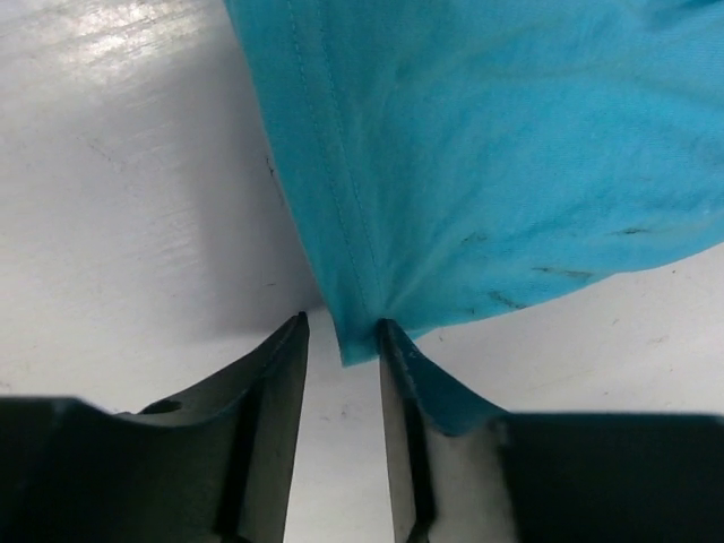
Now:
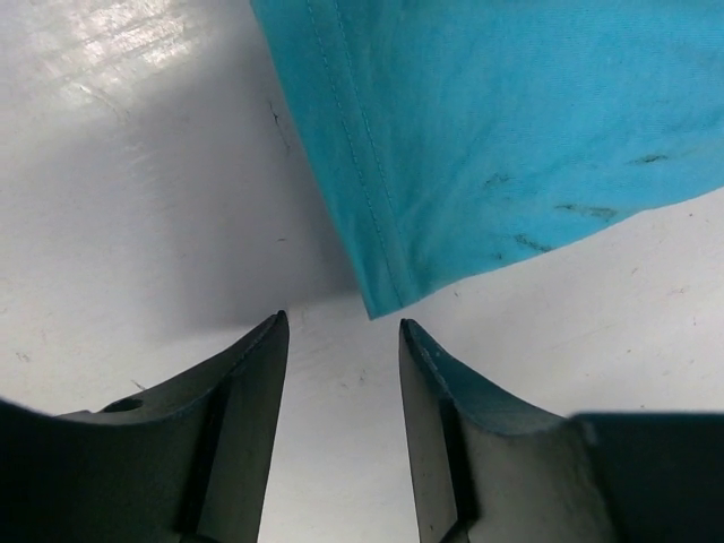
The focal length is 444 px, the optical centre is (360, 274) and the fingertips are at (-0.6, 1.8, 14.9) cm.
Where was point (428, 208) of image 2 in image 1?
[408, 265]
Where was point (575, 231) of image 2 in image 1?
[550, 291]
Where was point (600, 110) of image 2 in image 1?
[582, 181]
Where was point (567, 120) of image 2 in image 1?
[549, 188]
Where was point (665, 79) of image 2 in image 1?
[649, 158]
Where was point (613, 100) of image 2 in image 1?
[596, 173]
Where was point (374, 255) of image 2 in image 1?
[354, 308]
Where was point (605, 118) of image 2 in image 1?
[587, 189]
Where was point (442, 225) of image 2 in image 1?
[418, 280]
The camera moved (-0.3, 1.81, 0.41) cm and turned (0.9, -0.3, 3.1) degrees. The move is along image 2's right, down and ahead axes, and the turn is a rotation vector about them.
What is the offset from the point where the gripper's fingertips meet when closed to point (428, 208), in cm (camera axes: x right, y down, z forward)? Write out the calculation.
Same point in image 1: (408, 265)
Lens distortion: small
With the camera's turn undone = (408, 265) rotated by (-0.9, 0.3, -3.1) degrees = (410, 269)
Disparity in y = 269 − 208 = 61 px
Pixels from centre = 269 − 274 = -5 px
Depth = (focal length × move down − pixels from centre × move ahead) / disparity = (444 × 1.81 − (-5) × 0.41) / 61 = (803.64 − (-2.05)) / 61 = 805.69 / 61 = 13.2 cm
Right of the camera = (x − centre x) × depth / focal length = (428 − 360) × 13.2 / 444 = 2.0 cm
Down from the camera = (y − centre y) × depth / focal length = (208 − 274) × 13.2 / 444 = -2.0 cm
From the fingertips = (right, down, depth) − fingertips = (2.0, -2.0, 13.2) − (-0.6, 1.8, 14.9) = (2.6, -3.8, -1.7) cm
If I closed now, would that point be between the fingertips? no
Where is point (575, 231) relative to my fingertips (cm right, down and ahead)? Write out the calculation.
Same point in image 1: (550, 291)
Lens distortion: small
With the camera's turn undone = (550, 291) rotated by (-0.9, 0.3, -3.1) degrees = (554, 288)
Disparity in y = 288 − 231 = 57 px
Pixels from centre = 288 − 274 = 14 px
Depth = (focal length × move down − pixels from centre × move ahead) / disparity = (444 × 1.81 − 14 × 0.41) / 57 = (803.64 − 5.74) / 57 = 797.9 / 57 = 14.0 cm
Right of the camera = (x − centre x) × depth / focal length = (575 − 360) × 14.0 / 444 = 6.8 cm
Down from the camera = (y − centre y) × depth / focal length = (231 − 274) × 14.0 / 444 = -1.4 cm
From the fingertips = (right, down, depth) − fingertips = (6.8, -1.4, 14.0) − (-0.6, 1.8, 14.9) = (7.4, -3.2, -0.9) cm
If I closed now, would that point be between the fingertips? no
